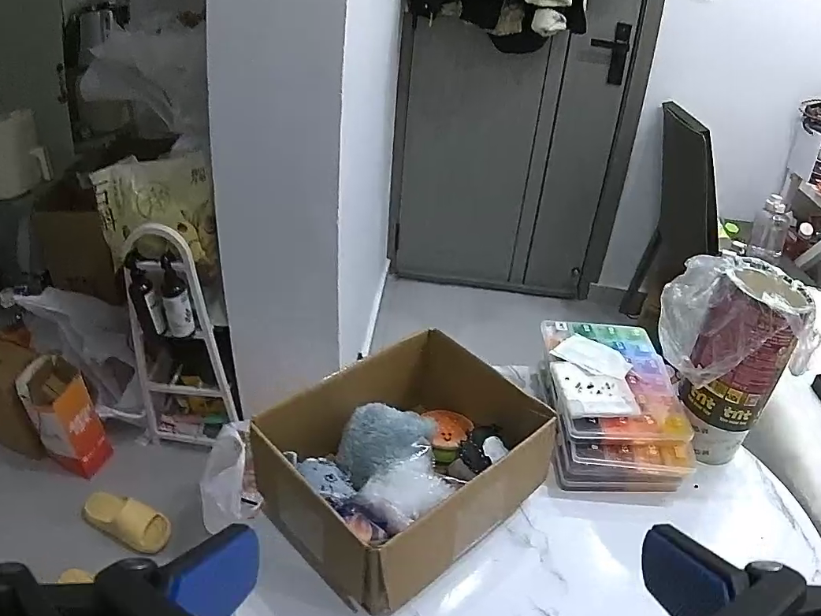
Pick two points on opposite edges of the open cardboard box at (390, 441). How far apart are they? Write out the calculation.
Real size ≈ 18.0 cm
Opposite edges: (333, 374), (476, 542)
Apparent size = √((476 − 333)² + (542 − 374)²) = 221 px
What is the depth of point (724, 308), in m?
0.493
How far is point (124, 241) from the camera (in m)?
1.028
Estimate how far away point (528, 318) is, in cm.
204.5
